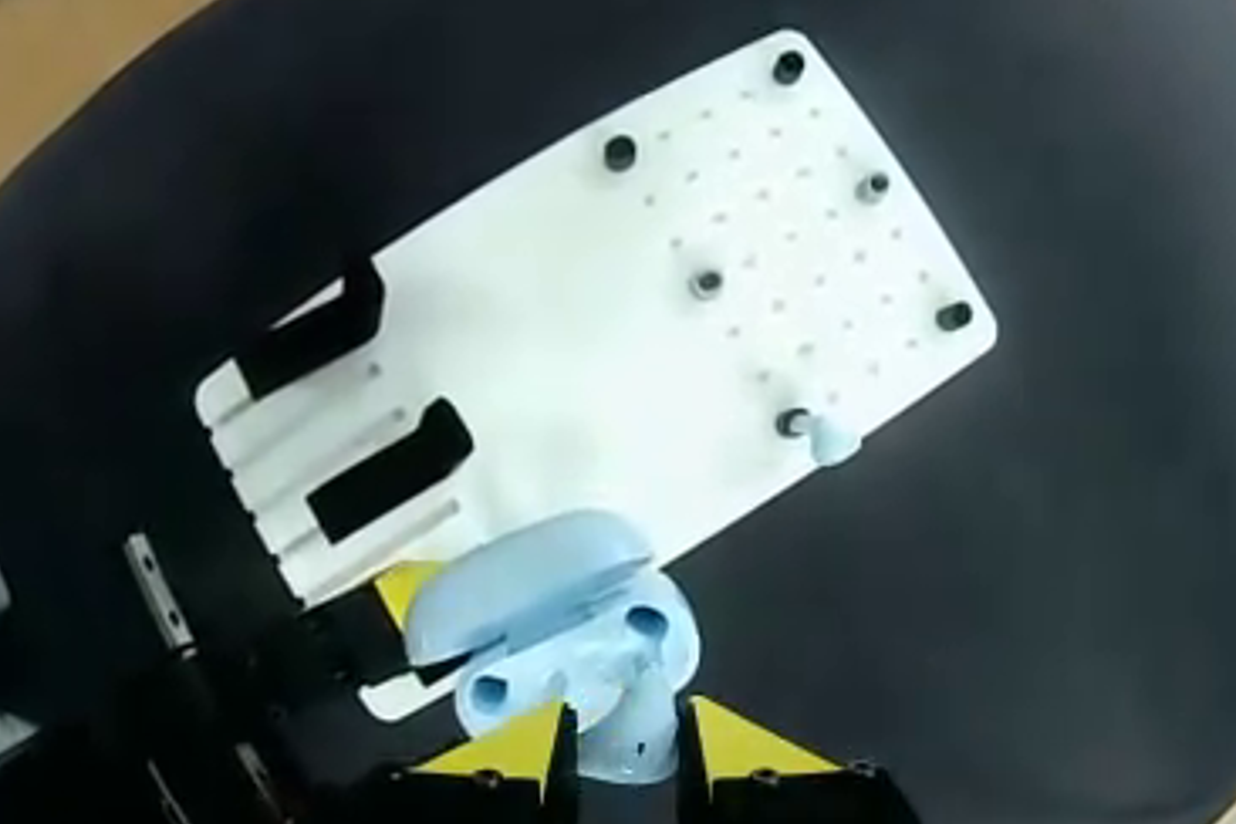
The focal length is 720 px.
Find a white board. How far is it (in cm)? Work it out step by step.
Location: (545, 305)
Edges: (495, 179), (692, 544)
Span in the image = √((692 − 495)² + (544 − 179)²) = 415 px
Real span ≈ 15.9 cm
Depth = focal length × real span ÷ span in the image = 720 × 15.9 ÷ 415 = 27.6 cm
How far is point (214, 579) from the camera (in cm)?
25.6
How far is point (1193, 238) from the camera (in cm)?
28.0
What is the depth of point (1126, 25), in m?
0.277
